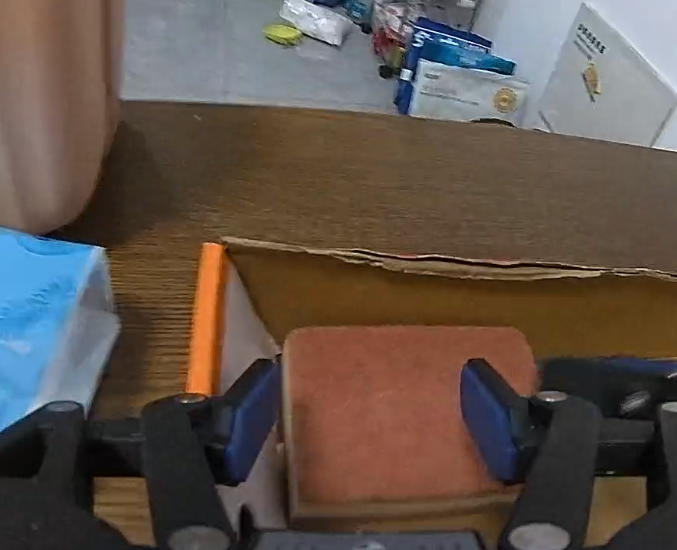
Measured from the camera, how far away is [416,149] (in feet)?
1.202

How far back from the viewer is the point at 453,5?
1.752 m

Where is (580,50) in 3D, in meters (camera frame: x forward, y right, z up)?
(1.230, 0.574, 0.531)

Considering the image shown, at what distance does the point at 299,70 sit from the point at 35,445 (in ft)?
6.195

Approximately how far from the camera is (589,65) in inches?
47.20

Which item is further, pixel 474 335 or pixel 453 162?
pixel 453 162

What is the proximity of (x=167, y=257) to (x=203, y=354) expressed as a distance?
0.124 m

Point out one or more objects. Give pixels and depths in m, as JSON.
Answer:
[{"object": "dark wooden worktop", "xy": [453, 185], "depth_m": 0.350}, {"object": "rust-orange rectangular scouring sponge", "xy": [402, 407], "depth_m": 0.204}, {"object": "open brown cardboard box", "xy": [515, 290], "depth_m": 0.224}]

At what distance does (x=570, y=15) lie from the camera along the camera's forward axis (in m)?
1.276

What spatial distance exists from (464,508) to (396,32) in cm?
186.6

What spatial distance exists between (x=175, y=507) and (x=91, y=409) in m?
0.163

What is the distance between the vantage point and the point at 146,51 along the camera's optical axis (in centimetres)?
176.6

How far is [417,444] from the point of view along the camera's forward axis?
0.195 meters

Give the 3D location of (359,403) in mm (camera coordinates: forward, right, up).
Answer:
(202, 7, -45)

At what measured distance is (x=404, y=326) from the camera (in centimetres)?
22.9

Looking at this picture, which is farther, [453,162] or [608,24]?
[608,24]

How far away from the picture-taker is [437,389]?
211 mm

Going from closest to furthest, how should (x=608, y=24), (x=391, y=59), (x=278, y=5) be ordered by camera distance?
(x=608, y=24), (x=391, y=59), (x=278, y=5)
